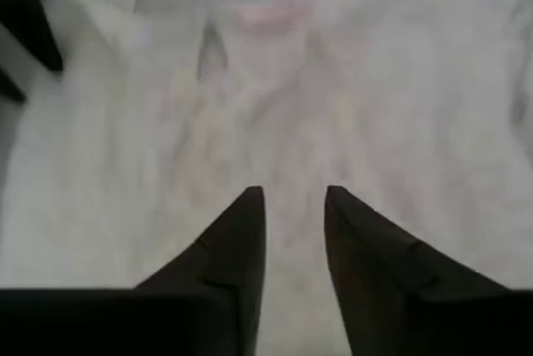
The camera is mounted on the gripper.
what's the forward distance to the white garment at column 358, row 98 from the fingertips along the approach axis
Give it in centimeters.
12.5 cm from the fingertips.
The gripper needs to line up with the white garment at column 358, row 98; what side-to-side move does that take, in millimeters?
From here, 46 mm right.
